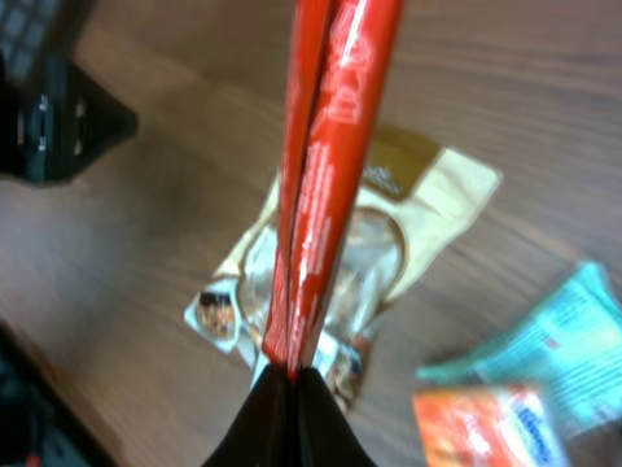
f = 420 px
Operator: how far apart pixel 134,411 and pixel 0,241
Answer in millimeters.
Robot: 296 millimeters
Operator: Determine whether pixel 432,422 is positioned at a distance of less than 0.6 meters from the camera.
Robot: yes
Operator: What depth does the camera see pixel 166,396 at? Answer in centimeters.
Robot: 38 centimeters
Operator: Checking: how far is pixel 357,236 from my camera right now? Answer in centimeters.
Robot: 32 centimeters
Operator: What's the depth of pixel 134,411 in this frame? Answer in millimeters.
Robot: 396 millimeters
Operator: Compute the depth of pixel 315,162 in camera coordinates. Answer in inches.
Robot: 3 inches
